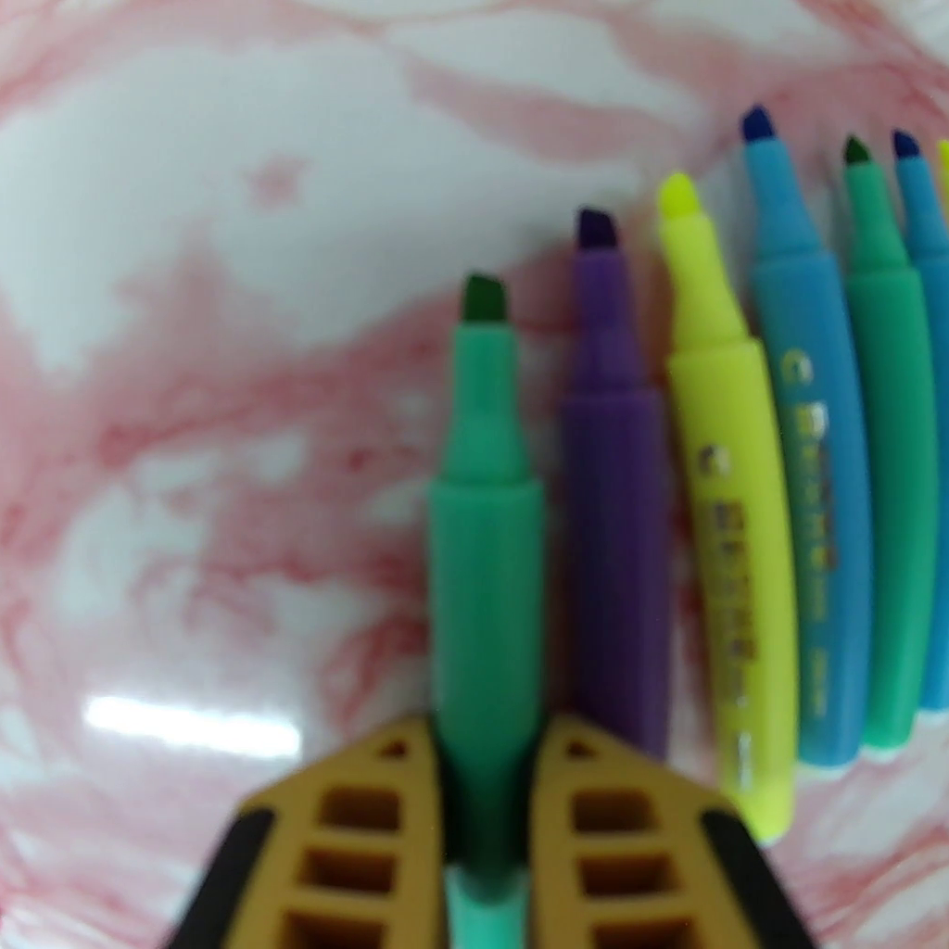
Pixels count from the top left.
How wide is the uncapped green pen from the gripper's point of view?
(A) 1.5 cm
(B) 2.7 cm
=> A
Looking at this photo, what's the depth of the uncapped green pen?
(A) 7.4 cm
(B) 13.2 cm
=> A
